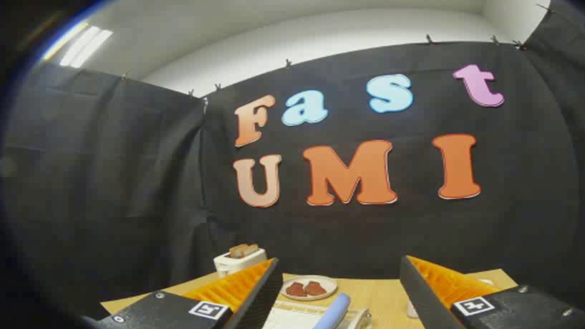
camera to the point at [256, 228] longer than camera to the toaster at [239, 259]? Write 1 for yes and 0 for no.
1
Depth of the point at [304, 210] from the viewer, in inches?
36 inches.
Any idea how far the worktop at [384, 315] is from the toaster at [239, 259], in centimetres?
51 centimetres.
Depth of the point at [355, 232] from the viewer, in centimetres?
82 centimetres.
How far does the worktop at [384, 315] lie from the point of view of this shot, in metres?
0.49 metres.
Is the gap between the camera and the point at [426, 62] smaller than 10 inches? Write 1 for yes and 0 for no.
0
